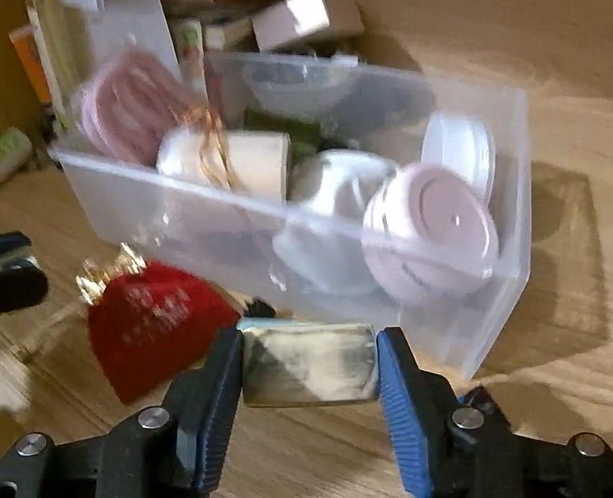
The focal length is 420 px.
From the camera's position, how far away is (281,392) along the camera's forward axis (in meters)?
0.111

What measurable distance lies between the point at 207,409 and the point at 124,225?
185 millimetres

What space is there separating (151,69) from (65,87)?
18.3 cm

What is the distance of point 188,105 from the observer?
276mm

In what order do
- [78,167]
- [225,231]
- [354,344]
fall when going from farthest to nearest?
[78,167]
[225,231]
[354,344]

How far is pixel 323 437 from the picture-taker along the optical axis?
0.172m

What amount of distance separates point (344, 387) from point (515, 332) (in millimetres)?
136

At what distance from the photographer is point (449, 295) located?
6.06 inches

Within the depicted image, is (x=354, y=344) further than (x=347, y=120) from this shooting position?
No

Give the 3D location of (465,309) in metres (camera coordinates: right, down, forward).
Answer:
(0.063, 0.024, 0.156)

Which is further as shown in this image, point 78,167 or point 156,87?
point 156,87

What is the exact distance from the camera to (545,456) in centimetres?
6.7

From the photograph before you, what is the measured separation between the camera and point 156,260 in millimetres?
248

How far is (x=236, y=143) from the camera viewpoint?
215 millimetres

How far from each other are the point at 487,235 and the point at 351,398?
4.19 inches

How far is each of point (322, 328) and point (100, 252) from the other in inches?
8.38

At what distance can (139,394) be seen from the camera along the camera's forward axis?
7.47 inches

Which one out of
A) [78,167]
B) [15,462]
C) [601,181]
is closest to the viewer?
[15,462]

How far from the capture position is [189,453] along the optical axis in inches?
2.73

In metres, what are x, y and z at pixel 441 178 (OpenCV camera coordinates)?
(0.061, -0.032, 0.178)

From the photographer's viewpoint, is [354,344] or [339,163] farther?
[339,163]

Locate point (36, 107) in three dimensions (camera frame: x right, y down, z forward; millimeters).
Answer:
(-332, -171, 409)

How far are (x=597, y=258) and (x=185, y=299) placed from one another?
0.261 m
